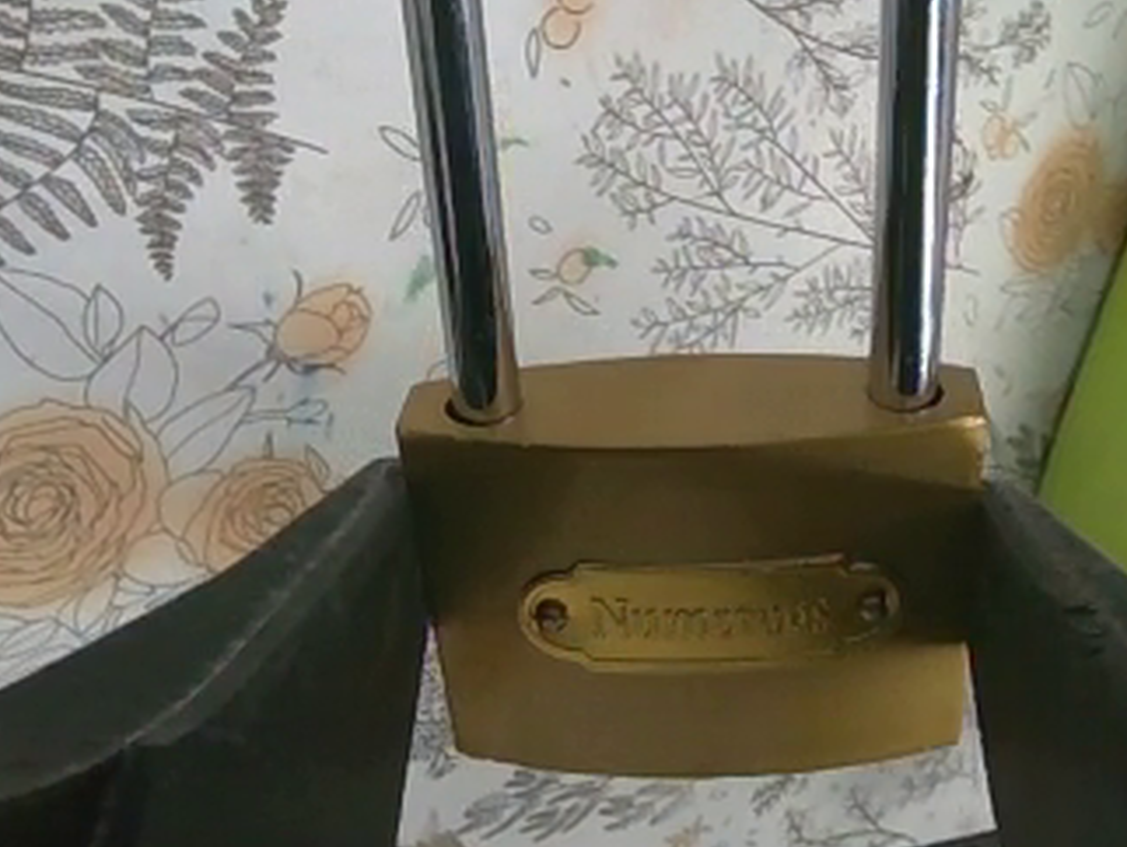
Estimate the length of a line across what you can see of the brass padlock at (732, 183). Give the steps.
True size ~ 4.9 cm
Endpoints: (428, 188), (950, 181)
Apparent size = sqrt((950 - 428)**2 + (188 - 181)**2) = 522 px
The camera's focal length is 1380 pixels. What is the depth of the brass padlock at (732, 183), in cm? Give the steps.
Distance from the camera = focal length * true size / apparent size = 1380 * 4.9 / 522 = 13.0 cm
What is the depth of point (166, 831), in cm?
7.6
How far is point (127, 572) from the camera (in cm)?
24.8
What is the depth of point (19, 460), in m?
0.23
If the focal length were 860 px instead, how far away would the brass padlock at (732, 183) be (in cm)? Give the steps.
Distance from the camera = focal length * true size / apparent size = 860 * 4.9 / 522 = 8.1 cm
